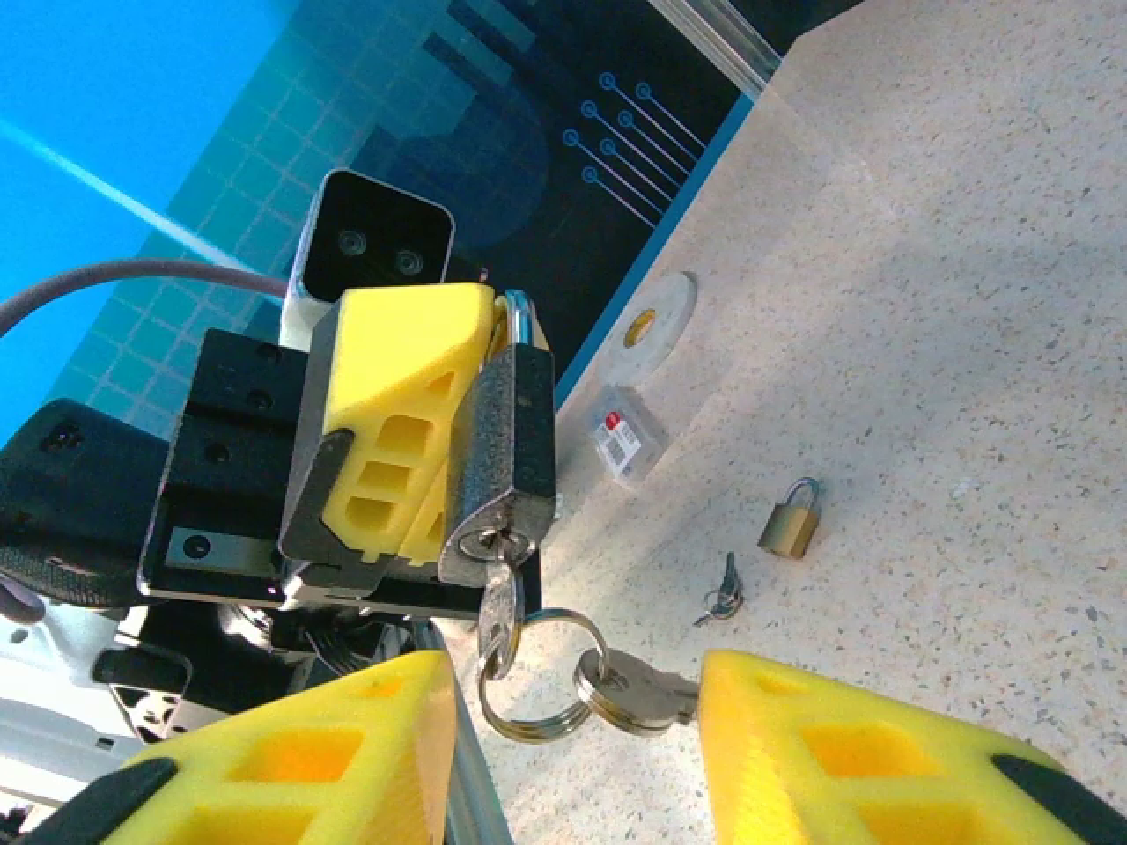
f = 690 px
Ignore everything else; how wide is the small padlock at column 791, row 521? Reply in plain English.

roughly 2 cm

Give me the depth of the key. Reply in plain English.

The camera is 10 cm from the key.

how far away is the key at column 500, row 609 from the dark grey padlock at column 511, row 433
Reply in plain English.

I get 3 cm.

